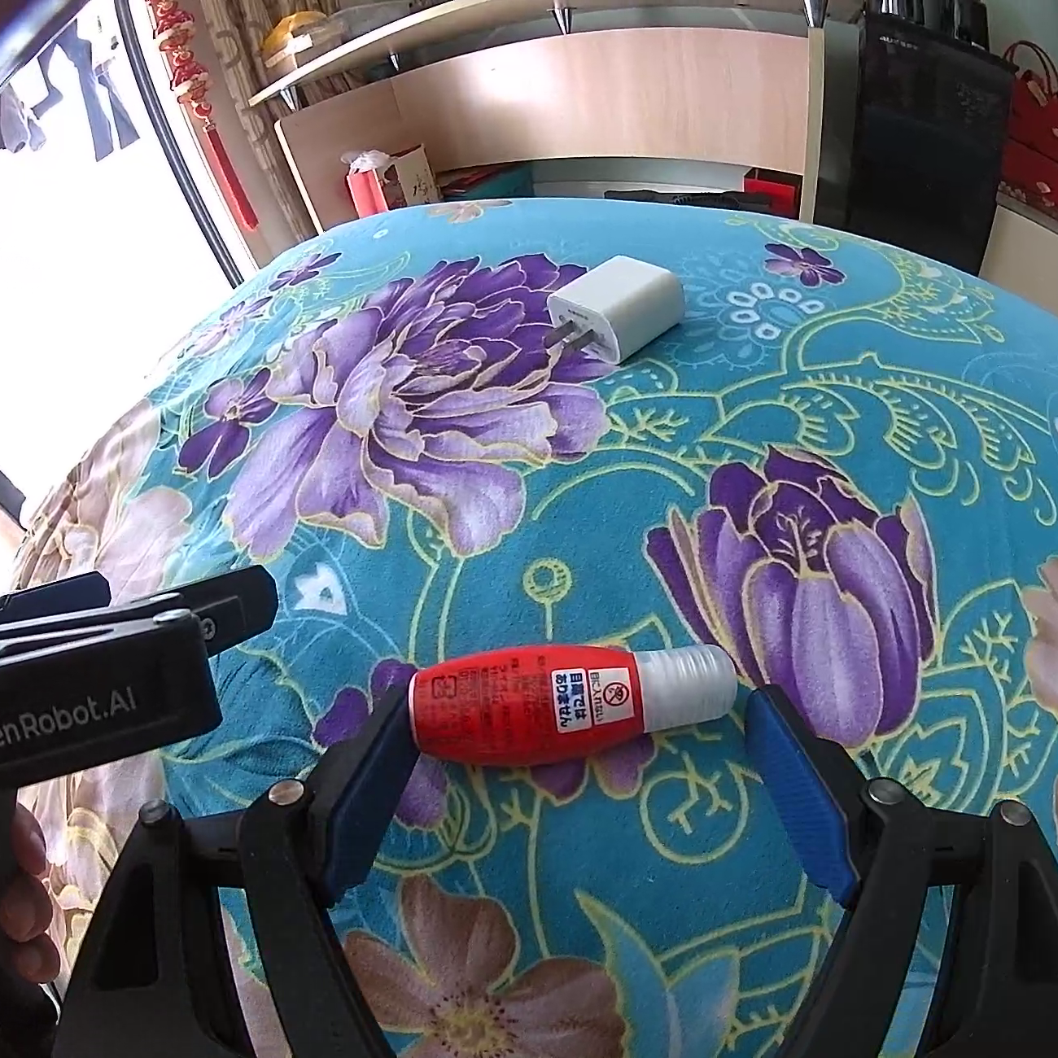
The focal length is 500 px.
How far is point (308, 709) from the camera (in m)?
0.125
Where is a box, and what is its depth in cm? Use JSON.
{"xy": [404, 181], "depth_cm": 94.9}
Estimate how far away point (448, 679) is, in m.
0.108
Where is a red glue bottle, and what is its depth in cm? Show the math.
Location: (518, 706)
Endpoints: (566, 645), (582, 756)
Apparent span = √((582 - 566)² + (756 - 645)²) = 112 px
Real span ≈ 2.5 cm
Distance from the camera = focal length · real span / apparent span = 500 · 2.5 / 112 = 11.2 cm
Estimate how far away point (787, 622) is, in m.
0.127
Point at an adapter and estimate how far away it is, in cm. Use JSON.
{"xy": [622, 303], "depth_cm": 17.5}
